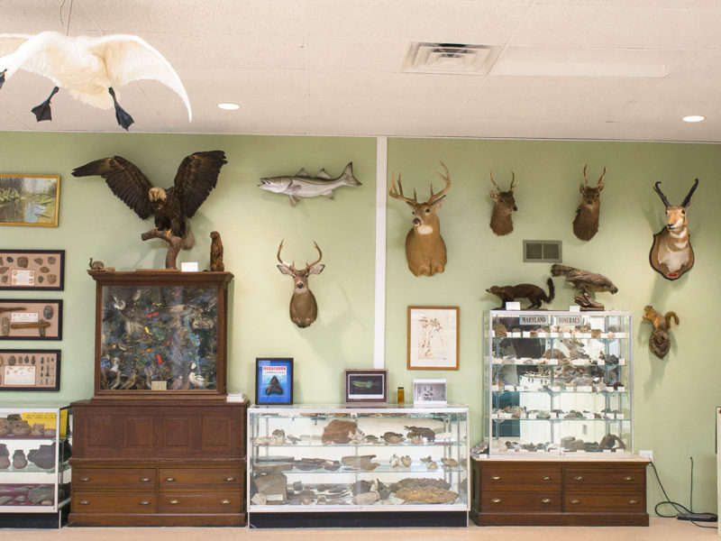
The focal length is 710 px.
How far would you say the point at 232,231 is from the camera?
602cm

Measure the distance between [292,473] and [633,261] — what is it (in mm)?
3404

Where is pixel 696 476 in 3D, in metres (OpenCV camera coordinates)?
(2.86, 1.76, 6.05)

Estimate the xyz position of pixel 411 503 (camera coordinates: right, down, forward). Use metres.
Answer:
(0.40, 1.81, 5.52)

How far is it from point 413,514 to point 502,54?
348 cm

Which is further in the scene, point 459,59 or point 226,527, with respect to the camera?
point 226,527

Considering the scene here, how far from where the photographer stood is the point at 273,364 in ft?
19.3

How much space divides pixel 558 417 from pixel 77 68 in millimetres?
4460

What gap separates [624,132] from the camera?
5934 millimetres

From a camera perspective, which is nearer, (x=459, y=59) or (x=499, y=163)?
(x=459, y=59)

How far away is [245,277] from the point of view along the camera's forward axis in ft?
19.7

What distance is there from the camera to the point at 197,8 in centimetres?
361

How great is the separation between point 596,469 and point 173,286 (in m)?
3.69

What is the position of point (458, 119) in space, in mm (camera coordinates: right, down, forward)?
(772, -1192, 5598)

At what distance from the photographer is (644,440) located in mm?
6051

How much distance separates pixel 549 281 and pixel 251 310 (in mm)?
2536

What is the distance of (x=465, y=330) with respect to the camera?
606cm

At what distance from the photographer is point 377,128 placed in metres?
5.87

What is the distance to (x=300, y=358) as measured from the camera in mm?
5988

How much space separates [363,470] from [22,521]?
104 inches
